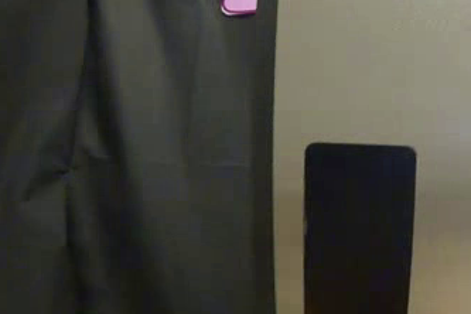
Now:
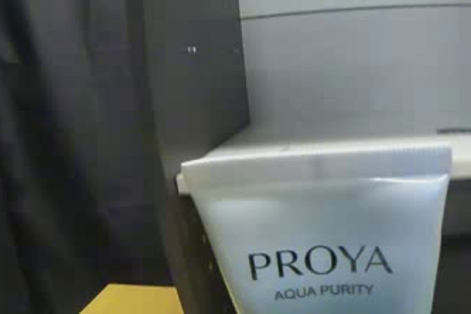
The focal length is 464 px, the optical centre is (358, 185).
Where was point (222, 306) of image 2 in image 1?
out of view
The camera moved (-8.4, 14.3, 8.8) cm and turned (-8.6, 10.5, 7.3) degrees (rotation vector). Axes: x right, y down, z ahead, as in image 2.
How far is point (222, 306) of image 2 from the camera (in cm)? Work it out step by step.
In image 1: out of view, so can't triangulate
Depth ~ 43.3 cm
